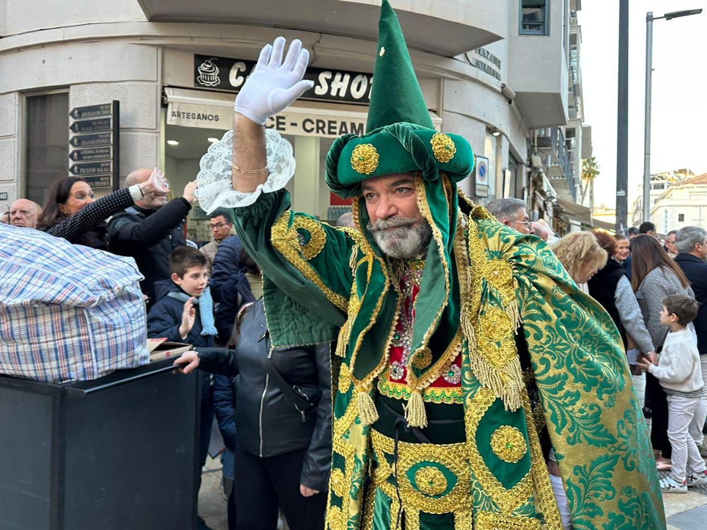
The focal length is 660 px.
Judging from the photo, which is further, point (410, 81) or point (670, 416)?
point (670, 416)

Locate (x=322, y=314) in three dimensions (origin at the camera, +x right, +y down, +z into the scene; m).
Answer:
(-0.09, 0.15, 2.02)

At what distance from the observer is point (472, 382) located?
1.81 m

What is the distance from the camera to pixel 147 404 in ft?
8.07

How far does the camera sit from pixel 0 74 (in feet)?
29.9

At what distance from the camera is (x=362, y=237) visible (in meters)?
2.05

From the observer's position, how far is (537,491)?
182cm

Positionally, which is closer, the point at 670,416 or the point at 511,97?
the point at 670,416

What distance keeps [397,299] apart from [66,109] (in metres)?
8.33

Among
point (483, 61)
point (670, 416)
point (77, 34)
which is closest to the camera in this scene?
point (670, 416)

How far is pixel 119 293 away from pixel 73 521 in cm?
77

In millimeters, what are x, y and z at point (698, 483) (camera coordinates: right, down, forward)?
(2516, 1597, 4939)

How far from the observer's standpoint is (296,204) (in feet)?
33.7

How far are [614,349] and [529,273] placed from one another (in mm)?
305

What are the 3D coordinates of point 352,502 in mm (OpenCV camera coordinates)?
(-3, 698, 1945)

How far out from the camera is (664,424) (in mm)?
5295

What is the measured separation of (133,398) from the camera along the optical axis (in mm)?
2387

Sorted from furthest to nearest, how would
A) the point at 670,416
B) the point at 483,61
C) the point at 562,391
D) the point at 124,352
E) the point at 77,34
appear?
the point at 483,61, the point at 77,34, the point at 670,416, the point at 124,352, the point at 562,391

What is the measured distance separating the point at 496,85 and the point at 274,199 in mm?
10724

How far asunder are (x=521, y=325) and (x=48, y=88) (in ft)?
29.1

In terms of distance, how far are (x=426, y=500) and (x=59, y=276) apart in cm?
132

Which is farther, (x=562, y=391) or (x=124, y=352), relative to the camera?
(x=124, y=352)

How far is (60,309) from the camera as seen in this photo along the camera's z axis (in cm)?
210
